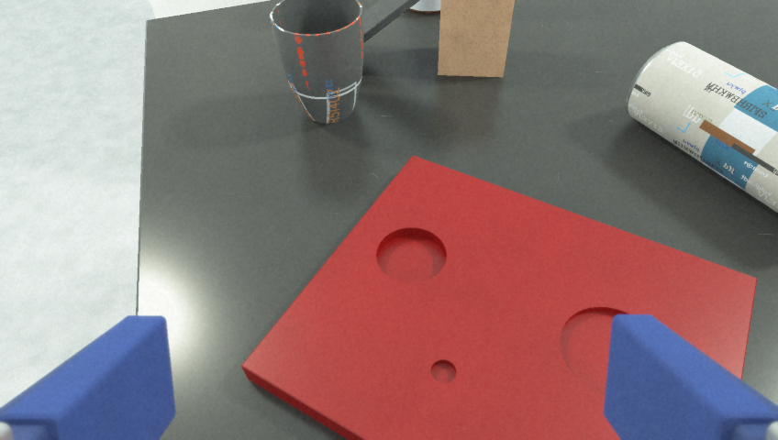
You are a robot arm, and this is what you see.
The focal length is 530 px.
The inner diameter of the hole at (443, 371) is 1.1cm.
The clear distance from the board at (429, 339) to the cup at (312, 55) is 6.5cm.
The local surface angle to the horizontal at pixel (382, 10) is 39 degrees.
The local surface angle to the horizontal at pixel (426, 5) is 90 degrees.
